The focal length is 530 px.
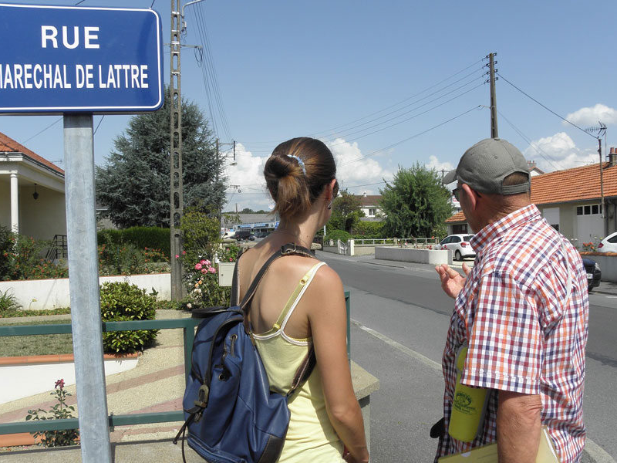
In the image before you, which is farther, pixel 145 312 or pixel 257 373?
pixel 145 312

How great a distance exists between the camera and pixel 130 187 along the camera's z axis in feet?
89.3

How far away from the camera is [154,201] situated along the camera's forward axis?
27.0 meters

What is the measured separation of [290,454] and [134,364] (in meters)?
6.79

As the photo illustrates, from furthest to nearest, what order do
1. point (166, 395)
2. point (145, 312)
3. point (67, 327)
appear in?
point (145, 312)
point (166, 395)
point (67, 327)

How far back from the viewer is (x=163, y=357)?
26.7ft

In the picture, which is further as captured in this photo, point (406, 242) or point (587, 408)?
point (406, 242)

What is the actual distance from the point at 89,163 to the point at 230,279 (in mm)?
6731

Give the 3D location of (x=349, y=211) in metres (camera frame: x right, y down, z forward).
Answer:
(4.97, -2.46, 63.33)

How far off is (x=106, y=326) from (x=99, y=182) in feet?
86.7

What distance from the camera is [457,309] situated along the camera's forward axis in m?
1.72

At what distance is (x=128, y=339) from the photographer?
784 cm

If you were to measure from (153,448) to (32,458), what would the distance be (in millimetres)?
717

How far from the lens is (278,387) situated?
164cm

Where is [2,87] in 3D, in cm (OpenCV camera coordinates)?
(-117, -55, 203)

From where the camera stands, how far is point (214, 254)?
13647mm

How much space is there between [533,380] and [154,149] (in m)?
28.4

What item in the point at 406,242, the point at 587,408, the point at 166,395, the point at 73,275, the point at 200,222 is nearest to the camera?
the point at 73,275

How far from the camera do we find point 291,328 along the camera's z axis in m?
1.60

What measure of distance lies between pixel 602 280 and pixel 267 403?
18.5m

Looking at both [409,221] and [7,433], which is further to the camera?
[409,221]

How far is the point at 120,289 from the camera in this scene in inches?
356

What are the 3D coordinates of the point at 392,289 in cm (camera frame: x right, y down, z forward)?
(262, 183, 1645)
